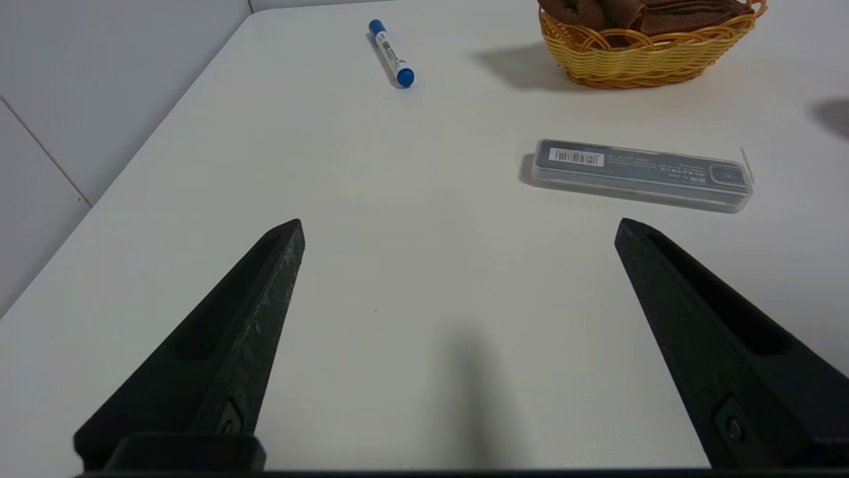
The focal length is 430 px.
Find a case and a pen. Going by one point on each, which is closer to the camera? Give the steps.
Case: at (641, 174), depth ≈ 26.6 cm
Pen: at (392, 52), depth ≈ 41.6 cm
Depths: 26.6 < 41.6
Closer: case
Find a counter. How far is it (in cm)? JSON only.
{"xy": [424, 278], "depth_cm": 24.2}
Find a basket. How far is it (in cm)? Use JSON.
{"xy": [647, 56], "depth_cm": 33.3}
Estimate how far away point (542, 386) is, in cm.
19.5
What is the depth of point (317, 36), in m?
0.50
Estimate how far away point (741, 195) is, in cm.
25.2
